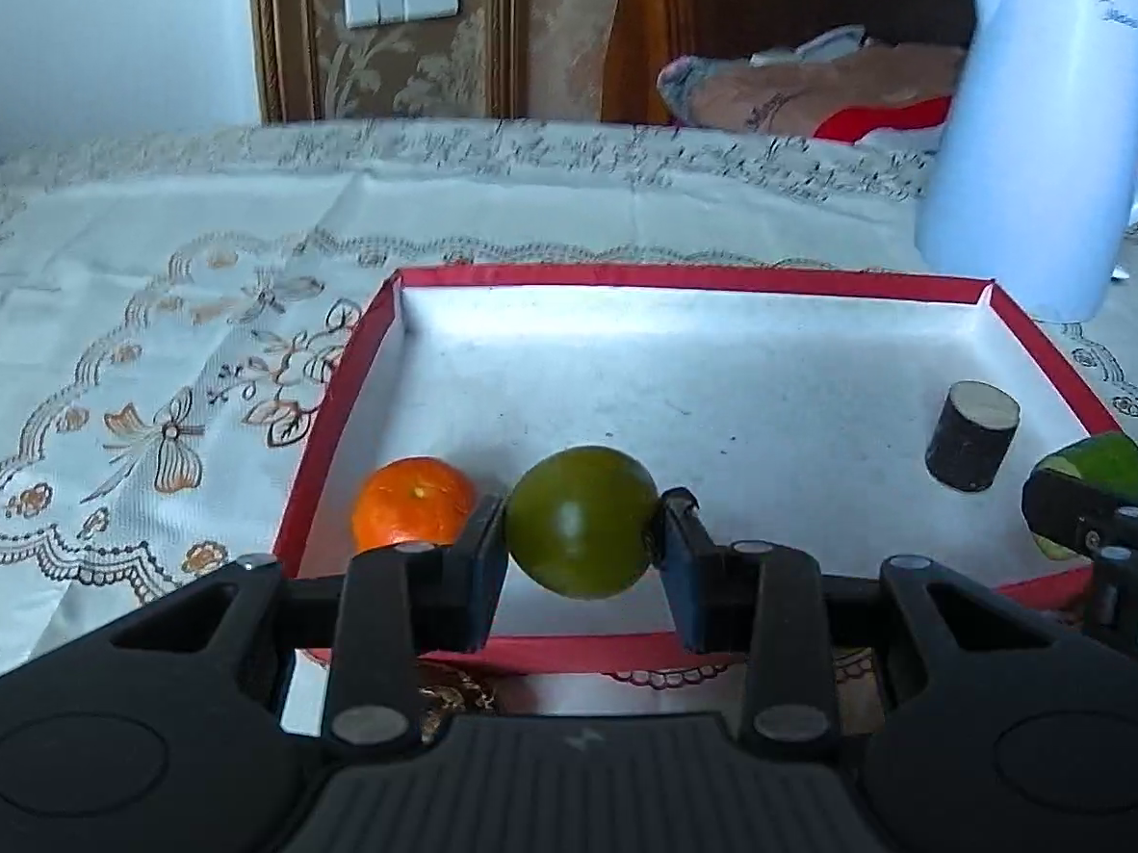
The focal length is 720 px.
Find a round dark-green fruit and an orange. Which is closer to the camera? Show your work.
Round dark-green fruit: pixel (577, 514), depth ≈ 13.9 cm
Orange: pixel (416, 497), depth ≈ 21.8 cm
Depths: 13.9 < 21.8
Answer: round dark-green fruit
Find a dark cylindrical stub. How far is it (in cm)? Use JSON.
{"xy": [977, 423], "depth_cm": 25.1}
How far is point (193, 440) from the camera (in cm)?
27.6
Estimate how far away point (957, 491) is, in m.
0.27
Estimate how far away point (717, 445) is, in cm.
29.3
